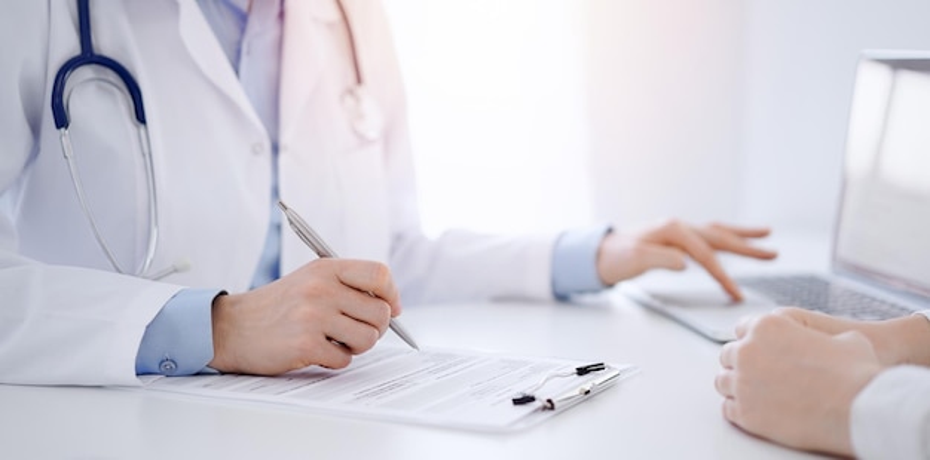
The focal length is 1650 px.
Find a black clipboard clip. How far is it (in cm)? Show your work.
Pixel: (572, 393)
Edge pixels: (513, 402), (618, 371)
Apparent size = √((618 − 513)² + (402 − 371)²) = 109 px
Real size ≈ 6.0 cm
Depth = focal length × real size / apparent size = 1650 × 6.0 / 109 = 90.8 cm
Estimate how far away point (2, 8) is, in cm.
104.0
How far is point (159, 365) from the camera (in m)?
0.984
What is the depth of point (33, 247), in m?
1.153
